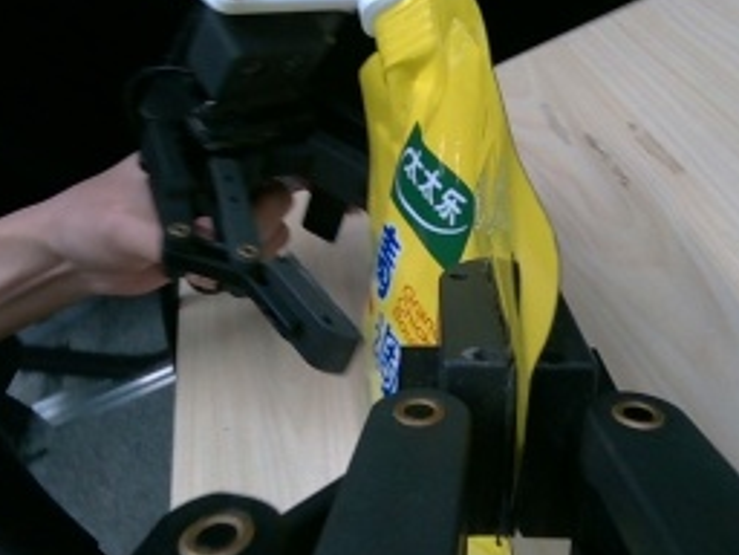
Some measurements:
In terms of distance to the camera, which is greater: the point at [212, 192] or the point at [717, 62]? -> the point at [717, 62]
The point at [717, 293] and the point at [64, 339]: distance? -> ~63.0 inches
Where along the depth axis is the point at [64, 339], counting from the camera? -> ~62.4 inches
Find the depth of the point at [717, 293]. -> ~10.0 inches
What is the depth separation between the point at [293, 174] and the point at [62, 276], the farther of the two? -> ~2.4 inches
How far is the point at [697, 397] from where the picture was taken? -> ~9.1 inches
